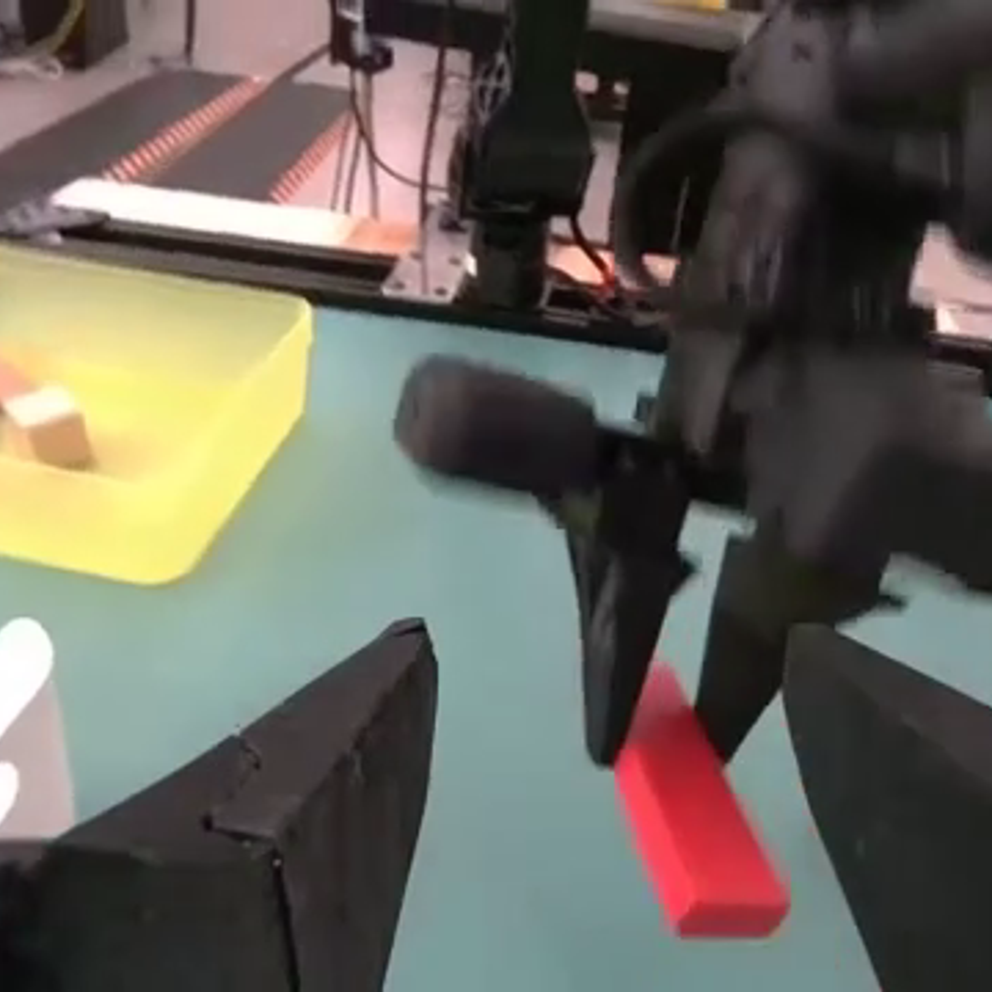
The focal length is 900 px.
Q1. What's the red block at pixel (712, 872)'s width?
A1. 30 mm

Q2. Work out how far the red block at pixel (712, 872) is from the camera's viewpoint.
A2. 226 mm

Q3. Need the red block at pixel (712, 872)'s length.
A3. 65 mm

